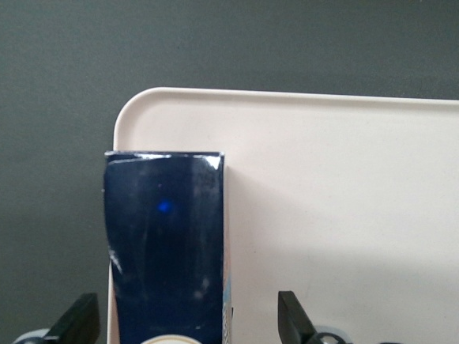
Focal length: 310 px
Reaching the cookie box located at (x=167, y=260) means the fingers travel 1 cm to the left, 3 cm up and 3 cm back.
